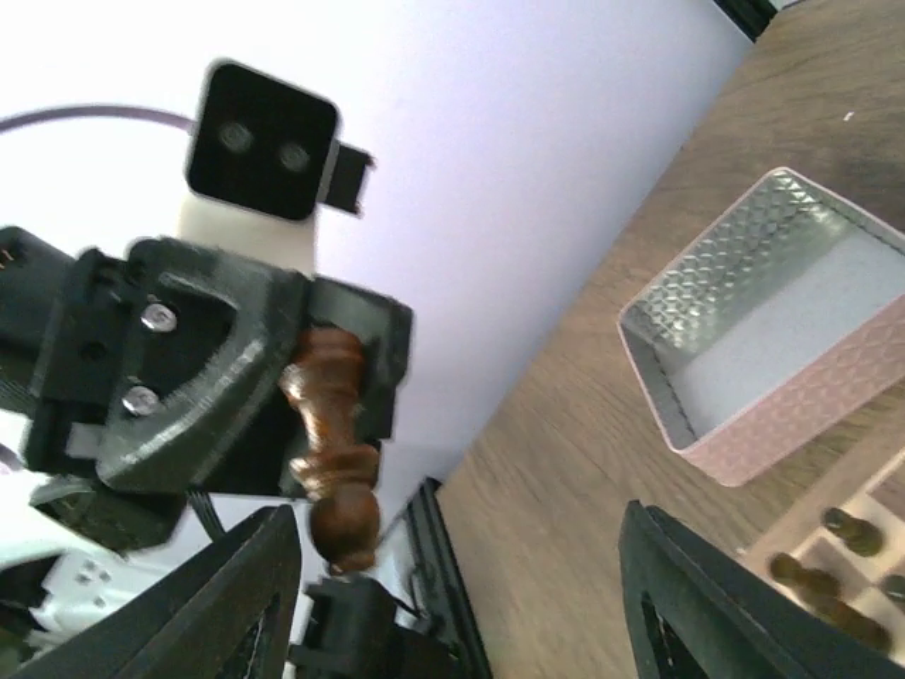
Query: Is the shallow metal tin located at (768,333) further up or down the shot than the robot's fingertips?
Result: Up.
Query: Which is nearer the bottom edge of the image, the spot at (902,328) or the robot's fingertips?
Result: The robot's fingertips.
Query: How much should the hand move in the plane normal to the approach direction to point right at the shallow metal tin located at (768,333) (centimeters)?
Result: 22.4 centimeters to the right and 9.1 centimeters down.
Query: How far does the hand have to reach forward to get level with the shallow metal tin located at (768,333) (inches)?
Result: About 11.5 inches.
